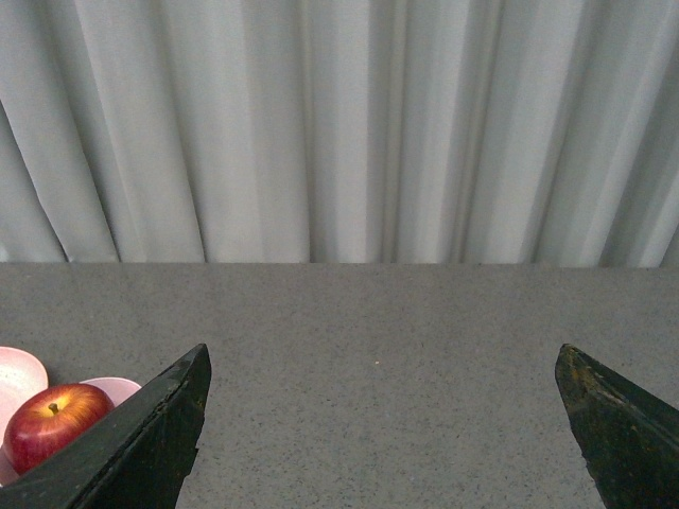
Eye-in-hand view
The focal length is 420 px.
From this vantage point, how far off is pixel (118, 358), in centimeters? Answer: About 51 cm.
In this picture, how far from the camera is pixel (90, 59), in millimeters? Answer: 521 mm, roughly.
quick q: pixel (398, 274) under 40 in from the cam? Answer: yes
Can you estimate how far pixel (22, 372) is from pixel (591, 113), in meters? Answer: roughly 0.81 m
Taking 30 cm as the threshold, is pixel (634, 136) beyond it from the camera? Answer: yes
